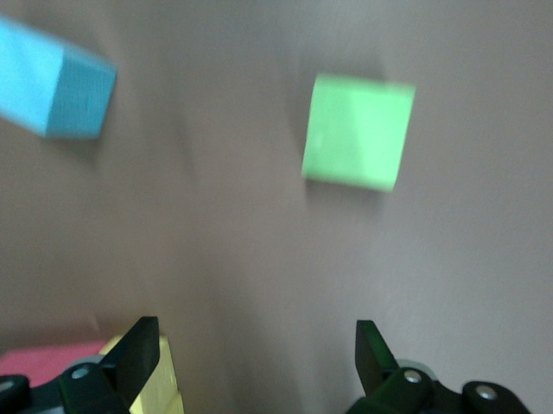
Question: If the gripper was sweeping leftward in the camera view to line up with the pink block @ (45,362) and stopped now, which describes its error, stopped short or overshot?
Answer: Stopped short

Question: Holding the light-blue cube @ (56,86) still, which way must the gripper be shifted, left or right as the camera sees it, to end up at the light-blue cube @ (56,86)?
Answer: Left

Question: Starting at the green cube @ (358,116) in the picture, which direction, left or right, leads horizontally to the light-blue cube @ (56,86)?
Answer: Left

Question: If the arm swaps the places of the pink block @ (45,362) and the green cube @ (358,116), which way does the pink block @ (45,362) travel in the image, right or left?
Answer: Right

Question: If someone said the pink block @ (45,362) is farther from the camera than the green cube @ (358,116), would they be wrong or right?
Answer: Right

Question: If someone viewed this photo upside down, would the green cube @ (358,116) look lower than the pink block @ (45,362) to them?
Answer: Yes

